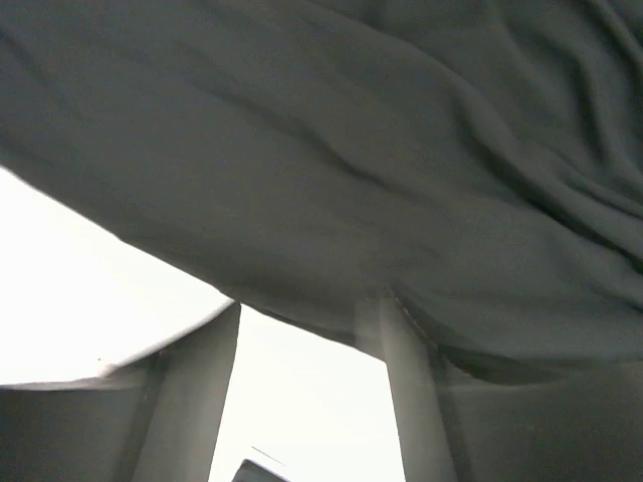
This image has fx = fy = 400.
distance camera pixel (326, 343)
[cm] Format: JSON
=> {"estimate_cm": 31}
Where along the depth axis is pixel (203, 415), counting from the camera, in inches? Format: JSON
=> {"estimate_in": 3}
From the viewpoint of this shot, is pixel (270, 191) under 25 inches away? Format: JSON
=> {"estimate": true}
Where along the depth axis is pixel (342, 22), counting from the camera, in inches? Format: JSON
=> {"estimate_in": 11}
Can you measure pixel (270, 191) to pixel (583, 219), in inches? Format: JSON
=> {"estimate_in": 9}
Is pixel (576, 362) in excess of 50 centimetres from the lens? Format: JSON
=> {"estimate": false}
